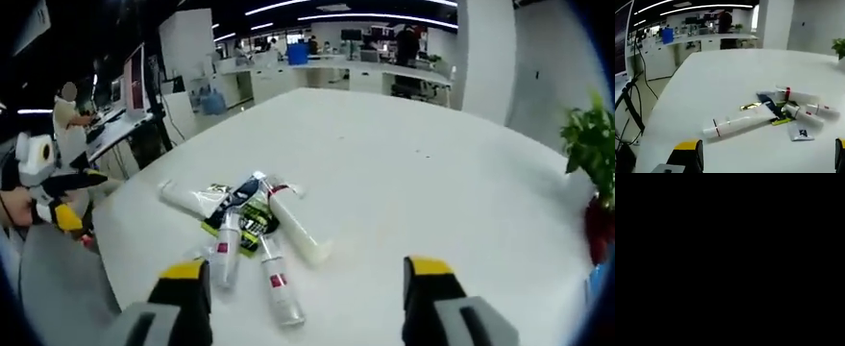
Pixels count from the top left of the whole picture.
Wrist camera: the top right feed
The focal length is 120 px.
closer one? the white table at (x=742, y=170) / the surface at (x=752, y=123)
That would be the white table at (x=742, y=170).
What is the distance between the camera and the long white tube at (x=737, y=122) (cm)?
It's 26.4 cm away.
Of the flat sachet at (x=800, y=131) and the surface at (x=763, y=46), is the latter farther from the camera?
Yes
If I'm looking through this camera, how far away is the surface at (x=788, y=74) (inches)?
Maybe 21.7 in.
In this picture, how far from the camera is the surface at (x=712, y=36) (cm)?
Looks like 256.4 cm.
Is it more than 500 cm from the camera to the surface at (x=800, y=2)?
No
